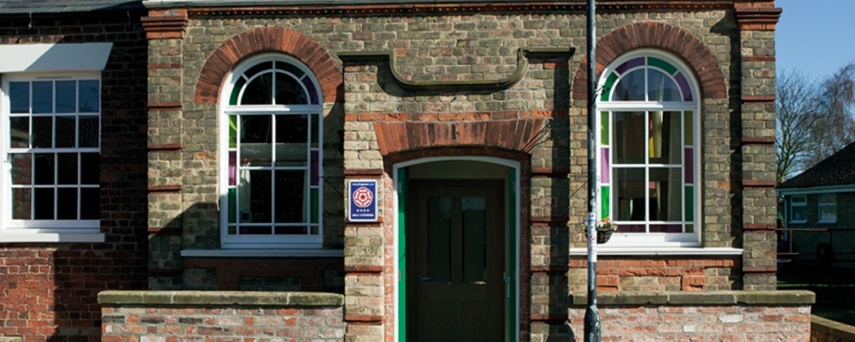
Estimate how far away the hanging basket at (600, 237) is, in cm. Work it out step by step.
Edge pixels: (584, 231), (614, 231)
Actual span ≈ 31.8 cm
Apparent span = 614 − 584 = 30 px
Focal length ≈ 900 px
Distance from the camera = focal length × actual span / apparent span = 900 × 31.8 / 30 = 954.0 cm
